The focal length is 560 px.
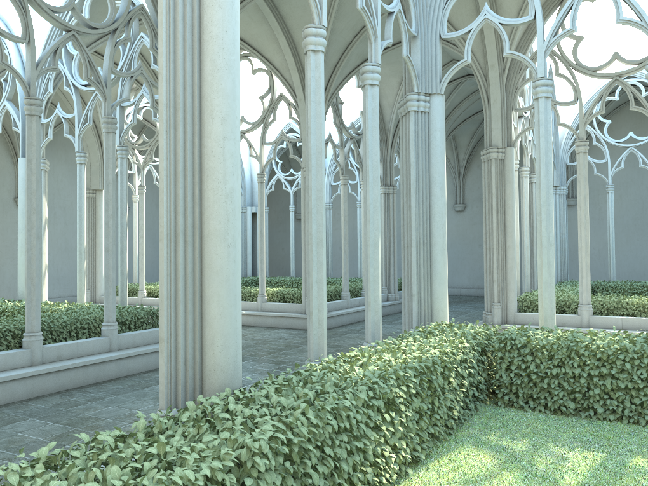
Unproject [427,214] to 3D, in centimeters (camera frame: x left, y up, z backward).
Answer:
(-144, 40, -786)

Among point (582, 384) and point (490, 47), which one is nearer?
point (582, 384)

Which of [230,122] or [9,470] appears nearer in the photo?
[9,470]

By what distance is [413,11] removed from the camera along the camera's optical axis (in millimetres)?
7730

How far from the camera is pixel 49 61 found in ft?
40.6

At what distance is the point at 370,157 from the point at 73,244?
19.2 m

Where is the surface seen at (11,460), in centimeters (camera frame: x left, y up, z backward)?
(282, -197, -508)

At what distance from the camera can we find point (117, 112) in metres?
11.2

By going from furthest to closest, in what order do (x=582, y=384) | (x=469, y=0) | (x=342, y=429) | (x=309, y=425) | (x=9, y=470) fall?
(x=469, y=0) → (x=582, y=384) → (x=342, y=429) → (x=309, y=425) → (x=9, y=470)

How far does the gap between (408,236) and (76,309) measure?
644cm

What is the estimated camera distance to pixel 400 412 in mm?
4373

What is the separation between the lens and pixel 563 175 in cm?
1921

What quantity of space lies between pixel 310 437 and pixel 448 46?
562 inches

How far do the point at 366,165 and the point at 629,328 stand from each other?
7.17 meters

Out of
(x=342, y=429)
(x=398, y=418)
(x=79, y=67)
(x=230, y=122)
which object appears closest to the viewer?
(x=342, y=429)

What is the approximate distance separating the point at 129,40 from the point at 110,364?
17.4 ft

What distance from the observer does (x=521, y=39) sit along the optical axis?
1175 centimetres

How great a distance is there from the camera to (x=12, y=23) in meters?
13.5

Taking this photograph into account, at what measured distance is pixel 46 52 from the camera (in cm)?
811

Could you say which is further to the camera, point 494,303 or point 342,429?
point 494,303

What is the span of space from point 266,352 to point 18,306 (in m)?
5.00

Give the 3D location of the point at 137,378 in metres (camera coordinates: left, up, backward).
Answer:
(2.81, -2.05, -8.47)

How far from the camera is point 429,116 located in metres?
7.89
